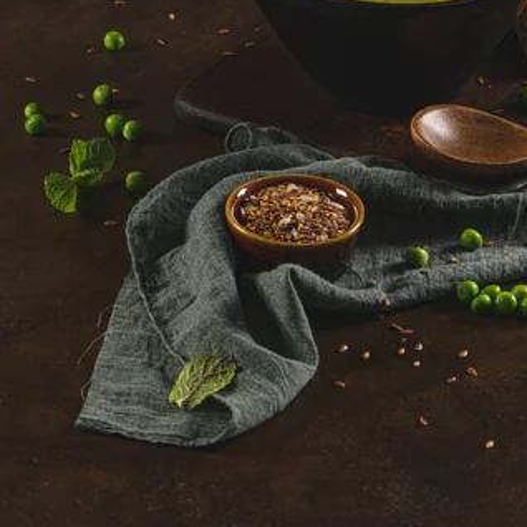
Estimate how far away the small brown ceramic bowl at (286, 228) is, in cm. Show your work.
Endpoints: (224, 217), (365, 217)
Actual size ≈ 5.9 cm
Size in pixels = 365 - 224 = 141 px
Focal length ≈ 2680 px
Depth = focal length * actual size / size in pixels = 2680 * 5.9 / 141 = 112.1 cm
